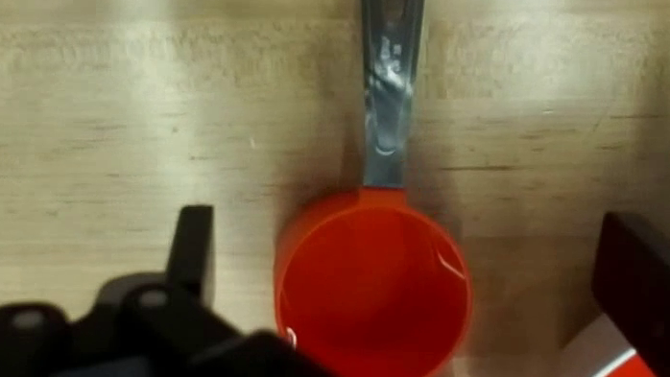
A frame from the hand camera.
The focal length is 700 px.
<question>How far does the cup seen at 372,274 lie from the point of view of this shot (cm)?</question>
<answer>Roughly 23.3 centimeters.</answer>
<question>So how far is the point at 473,305 from the cup seen at 372,274 (cm)?</question>
<answer>Roughly 5.6 centimeters.</answer>
<question>i need the depth for the point at 503,312
Measure in cm.</question>
<answer>Roughly 27.2 centimeters.</answer>
<question>Using depth, how far is the point at 586,270 from the point at 19,9 (cm)?</question>
<answer>Roughly 21.6 centimeters.</answer>
